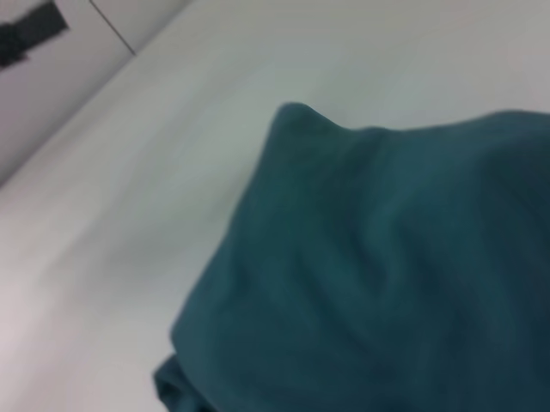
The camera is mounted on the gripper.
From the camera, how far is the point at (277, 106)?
515 mm

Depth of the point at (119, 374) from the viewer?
385 mm

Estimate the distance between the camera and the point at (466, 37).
429 mm

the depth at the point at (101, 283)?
479 mm

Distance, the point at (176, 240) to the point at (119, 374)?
121 mm

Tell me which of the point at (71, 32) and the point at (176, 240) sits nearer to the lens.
The point at (176, 240)

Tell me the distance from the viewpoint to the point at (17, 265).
589 mm

